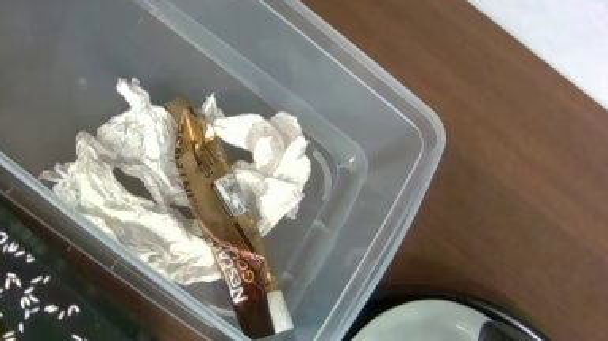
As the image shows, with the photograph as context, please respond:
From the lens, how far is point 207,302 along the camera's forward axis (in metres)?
0.343

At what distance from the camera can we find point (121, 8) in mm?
383

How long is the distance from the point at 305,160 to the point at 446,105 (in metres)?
0.181

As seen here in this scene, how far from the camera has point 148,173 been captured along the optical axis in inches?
13.46

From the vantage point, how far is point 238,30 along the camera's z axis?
14.79 inches

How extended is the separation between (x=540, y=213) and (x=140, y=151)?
35.4cm

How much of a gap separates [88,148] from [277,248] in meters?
0.152

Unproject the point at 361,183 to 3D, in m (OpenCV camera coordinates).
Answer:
(0.043, 0.010, 0.412)

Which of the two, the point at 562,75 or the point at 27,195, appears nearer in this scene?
the point at 27,195

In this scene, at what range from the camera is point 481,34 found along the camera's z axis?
52.5cm

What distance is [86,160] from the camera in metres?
0.319

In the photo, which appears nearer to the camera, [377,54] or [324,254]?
[324,254]

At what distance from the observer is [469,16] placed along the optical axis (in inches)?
20.69

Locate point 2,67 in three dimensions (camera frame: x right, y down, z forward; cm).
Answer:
(-21.2, -7.3, 33.7)

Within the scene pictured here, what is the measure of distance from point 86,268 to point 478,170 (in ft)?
1.108

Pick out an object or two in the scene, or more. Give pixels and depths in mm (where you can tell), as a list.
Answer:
- clear box (386, 122)
- gold foil wrapper (227, 233): 331 mm

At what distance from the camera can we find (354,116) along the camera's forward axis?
388mm
